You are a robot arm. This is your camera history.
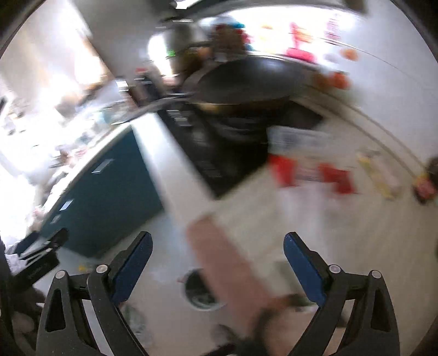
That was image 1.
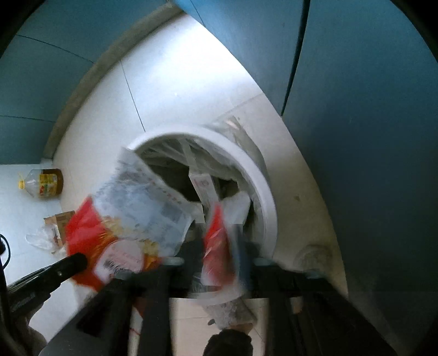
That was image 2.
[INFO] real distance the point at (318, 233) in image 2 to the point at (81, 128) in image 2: 1076mm.
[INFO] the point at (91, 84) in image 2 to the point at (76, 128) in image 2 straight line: 248mm.
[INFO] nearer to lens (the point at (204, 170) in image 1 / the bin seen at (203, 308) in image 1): The point at (204, 170) in image 1.
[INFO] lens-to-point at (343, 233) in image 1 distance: 255mm.
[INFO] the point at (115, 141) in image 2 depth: 565mm.
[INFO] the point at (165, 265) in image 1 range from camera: 1154mm.
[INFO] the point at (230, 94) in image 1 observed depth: 444mm.
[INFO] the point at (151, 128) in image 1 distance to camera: 674mm.
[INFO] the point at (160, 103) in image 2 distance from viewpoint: 495mm.
